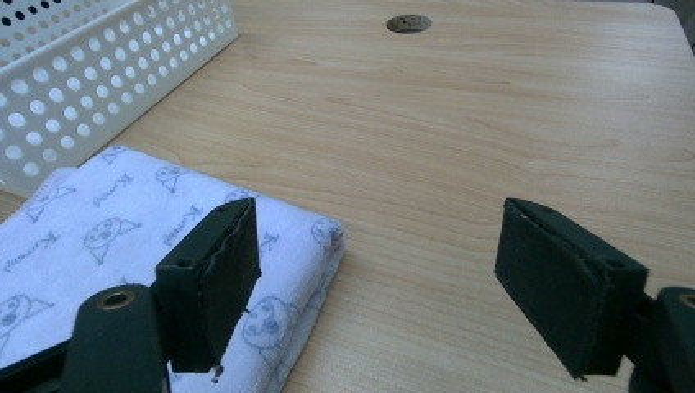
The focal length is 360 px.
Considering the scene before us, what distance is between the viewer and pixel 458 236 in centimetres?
19.8

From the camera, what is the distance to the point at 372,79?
315 millimetres

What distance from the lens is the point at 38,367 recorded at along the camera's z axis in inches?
2.26

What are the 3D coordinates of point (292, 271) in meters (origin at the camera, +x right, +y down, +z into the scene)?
(-0.024, 0.032, 0.157)

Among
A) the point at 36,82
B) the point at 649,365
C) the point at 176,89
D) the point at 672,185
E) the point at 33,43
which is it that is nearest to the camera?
the point at 649,365

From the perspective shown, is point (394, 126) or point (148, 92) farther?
point (148, 92)

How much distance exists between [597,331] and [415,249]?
0.13 meters

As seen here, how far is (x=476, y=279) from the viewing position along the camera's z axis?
0.592ft

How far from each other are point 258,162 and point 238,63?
16.3 centimetres

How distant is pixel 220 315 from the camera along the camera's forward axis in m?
0.07

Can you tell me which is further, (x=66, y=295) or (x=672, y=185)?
(x=672, y=185)

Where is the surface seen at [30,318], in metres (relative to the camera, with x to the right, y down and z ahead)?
(-0.144, 0.055, 0.161)

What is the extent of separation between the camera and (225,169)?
25.6 cm

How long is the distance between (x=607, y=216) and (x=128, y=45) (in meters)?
0.36

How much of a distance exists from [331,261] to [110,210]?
133 millimetres

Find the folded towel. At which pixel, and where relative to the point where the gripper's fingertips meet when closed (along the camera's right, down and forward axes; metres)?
[123, 238], offset (-0.128, 0.014, 0.076)

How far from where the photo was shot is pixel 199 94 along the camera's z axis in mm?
331

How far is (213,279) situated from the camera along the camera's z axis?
71 mm
